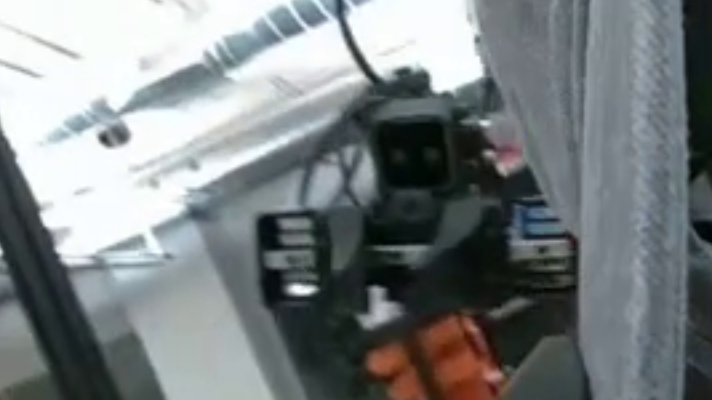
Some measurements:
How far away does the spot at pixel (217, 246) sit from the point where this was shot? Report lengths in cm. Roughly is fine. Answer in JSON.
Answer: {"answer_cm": 583}
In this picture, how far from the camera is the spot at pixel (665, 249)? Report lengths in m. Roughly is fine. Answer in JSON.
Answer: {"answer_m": 0.07}
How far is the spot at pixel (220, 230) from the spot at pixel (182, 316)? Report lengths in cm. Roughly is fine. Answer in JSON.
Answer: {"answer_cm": 60}
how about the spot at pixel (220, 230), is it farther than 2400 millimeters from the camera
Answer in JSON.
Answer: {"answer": true}
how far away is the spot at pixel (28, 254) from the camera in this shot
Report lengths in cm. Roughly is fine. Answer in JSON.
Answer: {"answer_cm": 79}
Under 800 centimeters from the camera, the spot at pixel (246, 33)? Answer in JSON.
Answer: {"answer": true}
